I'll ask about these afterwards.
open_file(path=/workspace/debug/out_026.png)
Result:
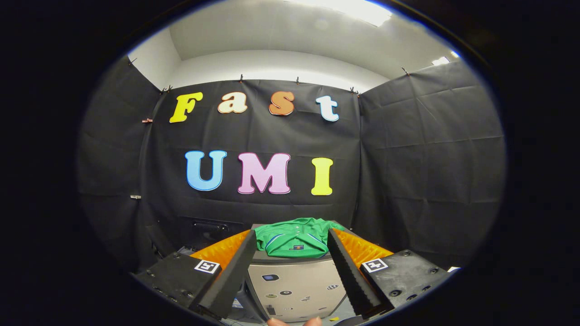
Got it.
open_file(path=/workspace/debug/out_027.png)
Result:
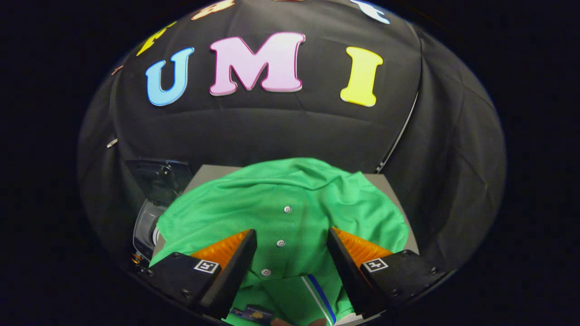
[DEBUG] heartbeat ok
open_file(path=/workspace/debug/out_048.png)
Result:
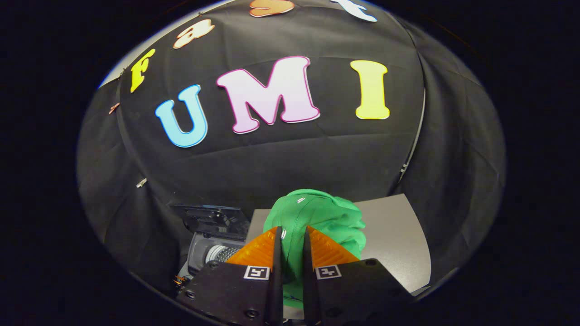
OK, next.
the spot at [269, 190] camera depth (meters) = 0.774
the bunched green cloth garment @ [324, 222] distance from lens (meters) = 0.134
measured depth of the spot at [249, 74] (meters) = 0.418
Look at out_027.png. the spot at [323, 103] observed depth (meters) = 0.492
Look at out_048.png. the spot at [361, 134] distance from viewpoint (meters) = 0.559
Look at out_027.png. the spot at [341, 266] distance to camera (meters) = 0.086
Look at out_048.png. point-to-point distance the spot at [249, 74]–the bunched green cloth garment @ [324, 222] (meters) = 0.569
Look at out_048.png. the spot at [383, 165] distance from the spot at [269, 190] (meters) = 0.616
